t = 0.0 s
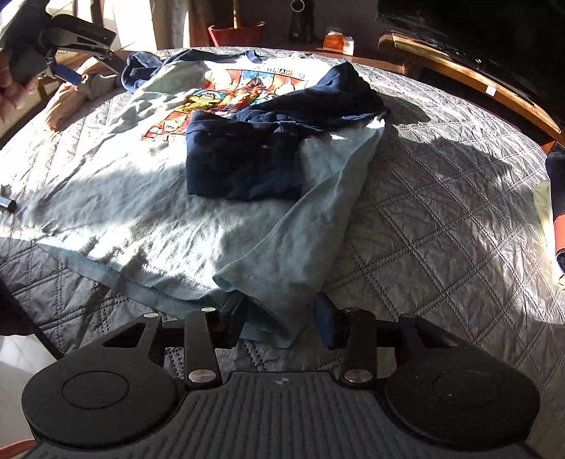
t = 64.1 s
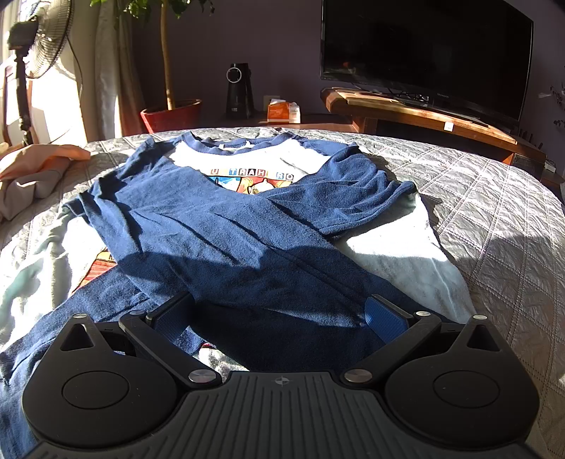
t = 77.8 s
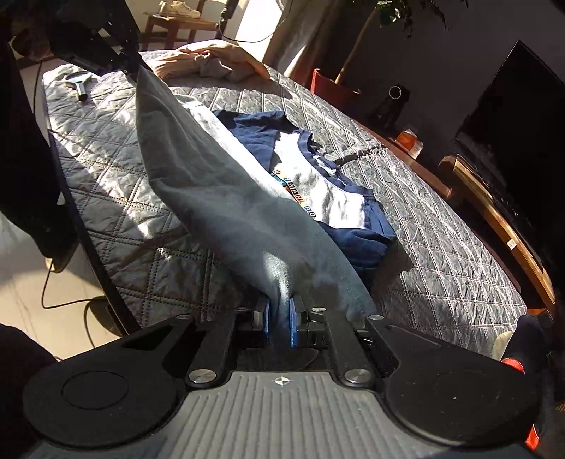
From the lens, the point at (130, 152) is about 29.1 centimetres away.
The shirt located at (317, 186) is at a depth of 37.9 centimetres.
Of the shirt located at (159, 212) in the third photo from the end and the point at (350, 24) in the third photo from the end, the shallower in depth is the shirt located at (159, 212) in the third photo from the end.
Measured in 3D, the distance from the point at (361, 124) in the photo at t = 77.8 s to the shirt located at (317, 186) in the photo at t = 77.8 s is 87.2 centimetres.
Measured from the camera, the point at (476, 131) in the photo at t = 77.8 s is 82.4 centimetres away.
